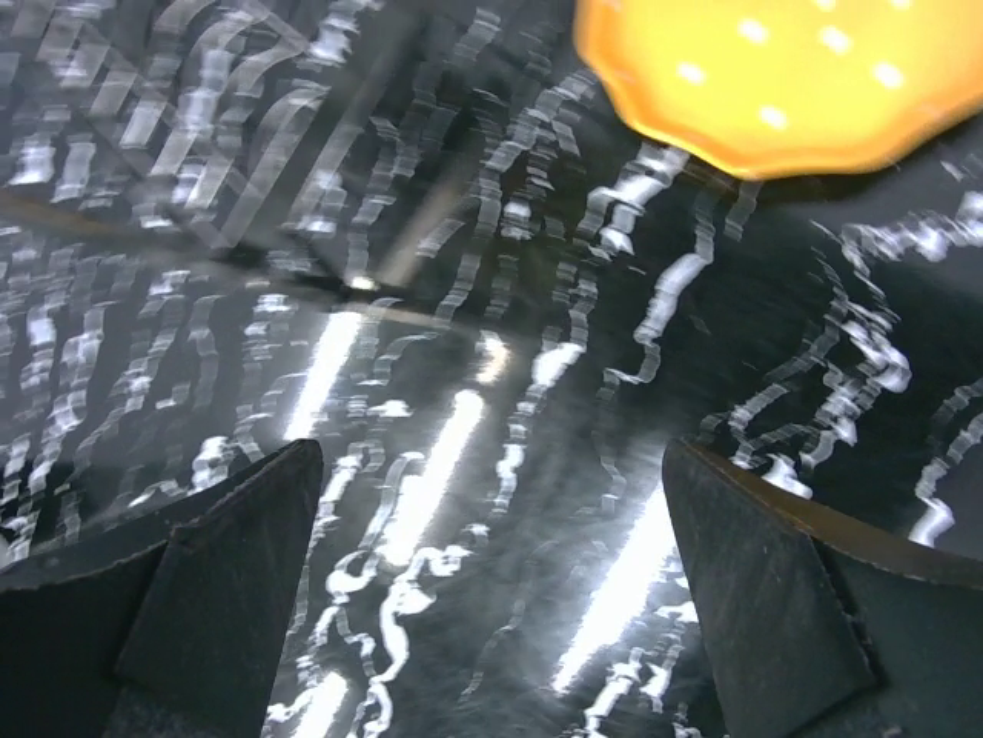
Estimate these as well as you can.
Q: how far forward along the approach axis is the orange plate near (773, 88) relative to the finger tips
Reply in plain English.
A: 18.7 centimeters more.
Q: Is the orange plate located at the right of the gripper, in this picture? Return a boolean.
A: true
